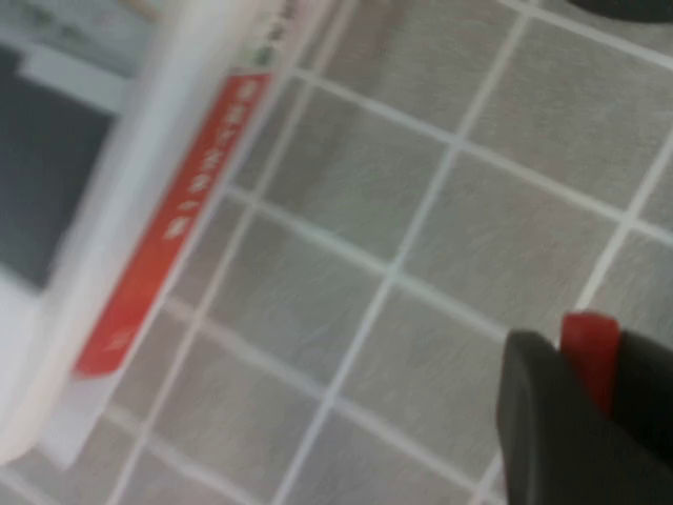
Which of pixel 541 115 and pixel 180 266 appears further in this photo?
pixel 180 266

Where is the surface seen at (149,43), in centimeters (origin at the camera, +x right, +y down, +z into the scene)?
(-4.5, -5.5, 16.3)

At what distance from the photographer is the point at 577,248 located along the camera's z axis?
165 mm

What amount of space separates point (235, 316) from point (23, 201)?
6.6 cm

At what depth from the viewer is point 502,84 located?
0.171m

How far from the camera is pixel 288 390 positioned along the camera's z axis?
18.7cm

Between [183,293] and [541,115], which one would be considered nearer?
[541,115]

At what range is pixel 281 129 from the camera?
189 millimetres

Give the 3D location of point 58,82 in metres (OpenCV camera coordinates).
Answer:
(-0.071, -0.047, 0.169)

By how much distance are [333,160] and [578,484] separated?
0.437 feet

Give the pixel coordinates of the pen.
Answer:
(589, 341)

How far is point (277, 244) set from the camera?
7.42 inches

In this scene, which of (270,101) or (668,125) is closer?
(668,125)

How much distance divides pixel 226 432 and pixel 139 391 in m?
0.032

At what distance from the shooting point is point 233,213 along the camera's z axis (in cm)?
19.3

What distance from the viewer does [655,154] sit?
160mm

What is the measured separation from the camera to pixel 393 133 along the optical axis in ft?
0.587

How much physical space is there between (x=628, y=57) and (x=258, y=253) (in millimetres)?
112
